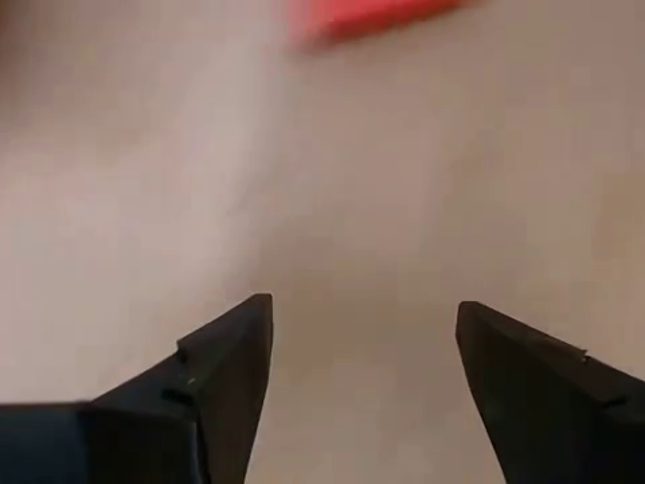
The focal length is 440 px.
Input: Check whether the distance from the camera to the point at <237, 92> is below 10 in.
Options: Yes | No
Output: Yes
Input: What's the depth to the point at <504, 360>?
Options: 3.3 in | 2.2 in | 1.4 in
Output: 3.3 in
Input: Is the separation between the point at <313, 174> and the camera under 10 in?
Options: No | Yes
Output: Yes
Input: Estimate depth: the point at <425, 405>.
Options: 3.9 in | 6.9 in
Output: 6.9 in
